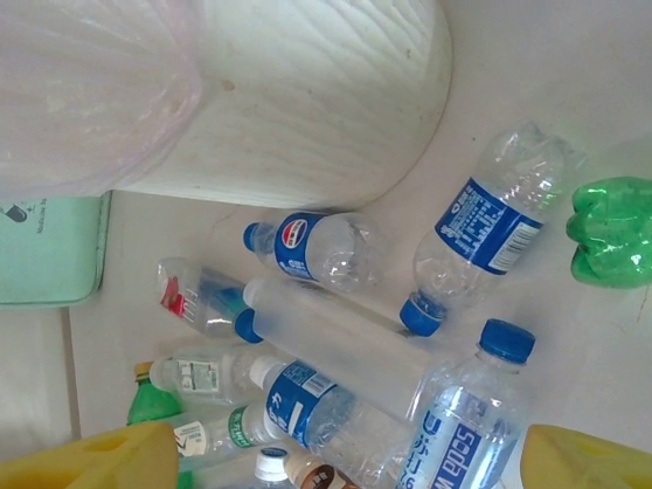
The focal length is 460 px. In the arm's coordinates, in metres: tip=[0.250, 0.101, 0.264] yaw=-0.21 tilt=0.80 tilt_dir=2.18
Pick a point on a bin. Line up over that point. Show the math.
Bin: pixel (324, 105)
Spot straight below the gripper: (582, 349)
Offset right in the picture ≈ -0.109 m
Offset up in the picture ≈ 0.140 m
Picture right, in the arm's axes = (cos(yaw), sin(yaw)) = (cos(-0.21), sin(-0.21)) = (0.978, -0.208)
Picture up, in the arm's axes = (-sin(yaw), cos(yaw)) = (0.208, 0.978)
Move = offset right × picture right + offset up × picture up = -0.109 × (0.978, -0.208) + 0.140 × (0.208, 0.978) = (-0.077, 0.160) m
Goal = tip + move = (0.250, 0.101) + (-0.077, 0.160) = (0.173, 0.261) m
Distance to move = √((-0.077)² + 0.160²) = 0.178 m
Lined up already (within 0.02 m)? 0.178 ≥ 0.02, so no
